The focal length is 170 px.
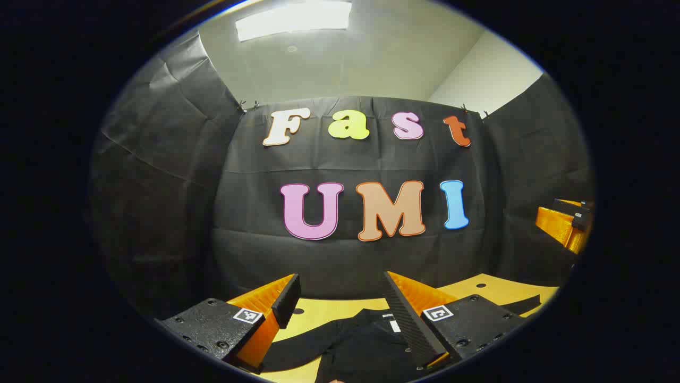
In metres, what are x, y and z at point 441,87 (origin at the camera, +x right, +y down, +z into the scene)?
(1.335, -1.588, 1.476)

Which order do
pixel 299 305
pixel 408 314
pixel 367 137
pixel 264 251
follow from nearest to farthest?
pixel 408 314 → pixel 299 305 → pixel 264 251 → pixel 367 137

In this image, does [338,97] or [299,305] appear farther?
[338,97]

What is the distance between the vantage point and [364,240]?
0.699 metres

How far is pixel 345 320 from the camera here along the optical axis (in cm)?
41.8

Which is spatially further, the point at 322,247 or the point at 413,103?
the point at 413,103

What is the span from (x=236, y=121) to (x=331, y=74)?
1478 millimetres

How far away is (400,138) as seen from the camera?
83.0cm

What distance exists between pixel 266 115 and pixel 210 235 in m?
0.912

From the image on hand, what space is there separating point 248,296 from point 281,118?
1079 millimetres

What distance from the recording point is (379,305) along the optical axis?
1.779ft

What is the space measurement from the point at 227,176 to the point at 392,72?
6.961ft

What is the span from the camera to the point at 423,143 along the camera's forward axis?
2.671 feet

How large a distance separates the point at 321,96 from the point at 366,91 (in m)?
0.642

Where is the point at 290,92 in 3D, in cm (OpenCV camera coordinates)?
(-70.3, -162.7, 190.0)

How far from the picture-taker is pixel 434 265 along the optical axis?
25.03 inches

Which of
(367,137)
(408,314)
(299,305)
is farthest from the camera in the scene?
(367,137)

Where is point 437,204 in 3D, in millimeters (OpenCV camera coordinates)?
(478, 61, 724)

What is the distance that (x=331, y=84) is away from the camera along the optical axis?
1786mm

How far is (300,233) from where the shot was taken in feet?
2.366

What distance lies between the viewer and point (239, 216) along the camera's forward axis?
0.741 meters

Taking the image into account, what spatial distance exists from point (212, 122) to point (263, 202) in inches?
22.83

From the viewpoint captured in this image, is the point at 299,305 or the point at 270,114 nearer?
the point at 299,305
